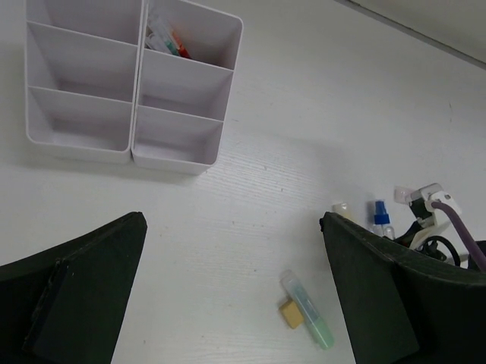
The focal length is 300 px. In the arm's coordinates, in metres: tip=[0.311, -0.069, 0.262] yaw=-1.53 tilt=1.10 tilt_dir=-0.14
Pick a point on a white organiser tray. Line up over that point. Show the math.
White organiser tray: pixel (175, 152)
Spot straight below the gripper: (176, 231)
Gap right in the image: about -0.006 m
Gap up in the image: about 0.104 m
Image right, in the arm's axes = (cos(yaw), sin(yaw)) = (cos(-1.53), sin(-1.53)) = (0.041, -0.999)
Image up, in the arm's axes = (-sin(yaw), cos(yaw)) = (0.999, 0.041)
Move = gap right * image right + gap up * image up = -0.006 * (0.041, -0.999) + 0.104 * (0.999, 0.041) = (0.104, 0.010) m
New position = tip + move = (0.311, -0.069) + (0.104, 0.010) = (0.415, -0.059) m
Distance to move = sqrt(0.104^2 + 0.010^2) = 0.104 m
Lined up already (within 0.02 m)? 0.104 >= 0.02, so no
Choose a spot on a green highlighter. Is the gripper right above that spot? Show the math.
Green highlighter: pixel (308, 309)
Spot straight below the gripper: (176, 231)
Gap right in the image: about 0.186 m
Gap up in the image: about -0.111 m
Image right, in the arm's axes = (cos(yaw), sin(yaw)) = (cos(-1.53), sin(-1.53)) = (0.041, -0.999)
Image up, in the arm's axes = (-sin(yaw), cos(yaw)) = (0.999, 0.041)
Move = gap right * image right + gap up * image up = 0.186 * (0.041, -0.999) + (-0.111) * (0.999, 0.041) = (-0.103, -0.190) m
New position = tip + move = (0.311, -0.069) + (-0.103, -0.190) = (0.208, -0.259) m
Distance to move = sqrt((-0.103)^2 + (-0.190)^2) = 0.216 m
Lined up (within 0.02 m)? 0.216 >= 0.02, so no
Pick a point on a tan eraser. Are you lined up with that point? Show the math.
Tan eraser: pixel (289, 312)
Spot straight below the gripper: (176, 231)
Gap right in the image: about 0.157 m
Gap up in the image: about -0.112 m
Image right, in the arm's axes = (cos(yaw), sin(yaw)) = (cos(-1.53), sin(-1.53)) = (0.041, -0.999)
Image up, in the arm's axes = (-sin(yaw), cos(yaw)) = (0.999, 0.041)
Move = gap right * image right + gap up * image up = 0.157 * (0.041, -0.999) + (-0.112) * (0.999, 0.041) = (-0.105, -0.161) m
New position = tip + move = (0.311, -0.069) + (-0.105, -0.161) = (0.206, -0.230) m
Distance to move = sqrt((-0.105)^2 + (-0.161)^2) = 0.192 m
Lined up (within 0.02 m)? 0.192 >= 0.02, so no
